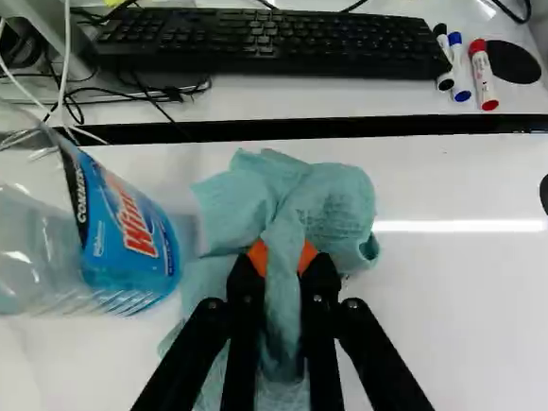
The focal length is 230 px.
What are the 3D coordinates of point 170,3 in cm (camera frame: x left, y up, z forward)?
(16.4, 32.1, 36.3)

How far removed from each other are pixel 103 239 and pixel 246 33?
0.29 meters

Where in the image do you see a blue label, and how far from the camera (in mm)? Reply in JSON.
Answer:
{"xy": [129, 234], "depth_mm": 145}

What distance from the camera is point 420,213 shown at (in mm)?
221

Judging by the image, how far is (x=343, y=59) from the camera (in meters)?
0.27

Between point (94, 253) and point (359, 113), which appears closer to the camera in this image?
point (94, 253)

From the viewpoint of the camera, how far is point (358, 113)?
0.27 m

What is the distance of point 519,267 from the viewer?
196 millimetres

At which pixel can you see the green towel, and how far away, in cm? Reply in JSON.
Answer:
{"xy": [333, 200], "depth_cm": 14.6}

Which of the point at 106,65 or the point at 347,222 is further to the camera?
the point at 106,65

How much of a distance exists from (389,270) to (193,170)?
222mm

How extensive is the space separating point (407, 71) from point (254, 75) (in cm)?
18.9

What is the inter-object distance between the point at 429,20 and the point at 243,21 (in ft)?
0.93

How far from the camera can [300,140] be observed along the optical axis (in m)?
0.26

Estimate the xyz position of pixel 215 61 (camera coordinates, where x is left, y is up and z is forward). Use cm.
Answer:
(6.9, 17.1, 27.5)

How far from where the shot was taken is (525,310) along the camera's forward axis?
0.18m

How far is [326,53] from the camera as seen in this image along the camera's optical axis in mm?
266

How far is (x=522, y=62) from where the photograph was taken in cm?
29.3

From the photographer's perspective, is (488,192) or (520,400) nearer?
(520,400)

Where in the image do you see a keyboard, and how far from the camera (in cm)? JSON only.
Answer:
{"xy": [273, 41], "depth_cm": 27.6}
